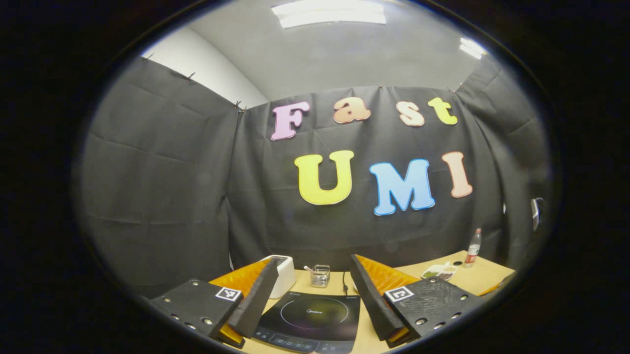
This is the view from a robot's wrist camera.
**Give me the range from the camera to pixel column 308, row 186. [cm]**
90.4cm

**Need depth of pixel column 435, row 150 from the camera. [cm]**
78.1cm

**Tell me how far into the scene pixel column 316, row 191 sits, measured from the camera. [cm]**
89.1cm

**Quick one: depth of pixel column 288, row 140 in cm?**
101.3cm

**I need the actual distance from pixel column 435, row 150 to pixel column 198, row 220, not the on-screen one. [cm]**
154.9cm

**distance from camera to pixel column 409, row 157 in cm?**
81.5cm

**Tell me the distance from the viewpoint to pixel column 352, row 187. [cm]**
85.2cm

**I want to know how far pixel column 198, row 220 is from the camera. [cm]**
71.7cm

